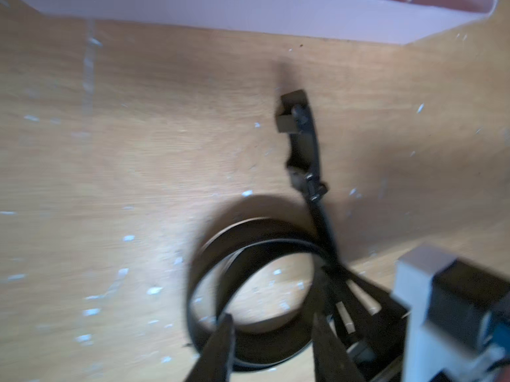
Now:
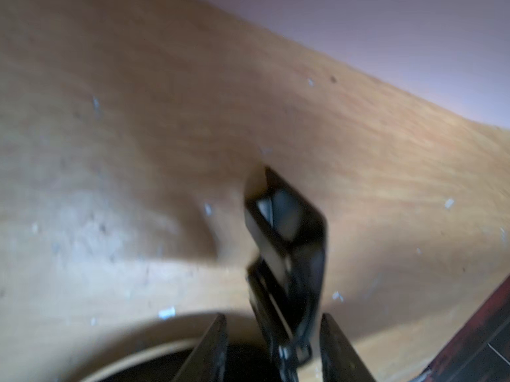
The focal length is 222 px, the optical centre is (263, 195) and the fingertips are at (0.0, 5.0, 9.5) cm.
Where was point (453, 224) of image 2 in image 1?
[436, 126]
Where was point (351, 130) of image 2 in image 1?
[320, 69]
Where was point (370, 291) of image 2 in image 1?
[381, 190]
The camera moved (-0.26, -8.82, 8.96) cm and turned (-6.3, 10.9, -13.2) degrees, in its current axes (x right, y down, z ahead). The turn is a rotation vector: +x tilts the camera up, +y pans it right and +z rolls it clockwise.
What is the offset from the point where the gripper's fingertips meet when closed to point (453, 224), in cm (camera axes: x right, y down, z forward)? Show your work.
Match in image 1: (436, 126)
Lens distortion: small, but non-square pixels can throw off triangulation
Depth by eye ≈ 21.0 cm
Right of the camera ≈ 18.0 cm
Down from the camera ≈ 2.5 cm
Offset = (right, down, depth) - fingertips = (18.0, 2.5, 21.0) - (0.0, 5.0, 9.5) = (18.0, -2.5, 11.5) cm
If I closed now, would that point be between the fingertips? no
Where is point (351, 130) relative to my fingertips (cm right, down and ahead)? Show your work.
Match in image 1: (320, 69)
Lens distortion: small, but non-square pixels can throw off triangulation
Depth by eye ≈ 10.3 cm
Right of the camera ≈ 4.1 cm
Down from the camera ≈ -2.8 cm
Offset = (right, down, depth) - fingertips = (4.1, -2.8, 10.3) - (0.0, 5.0, 9.5) = (4.1, -7.8, 0.8) cm
If I closed now, would that point be between the fingertips? no
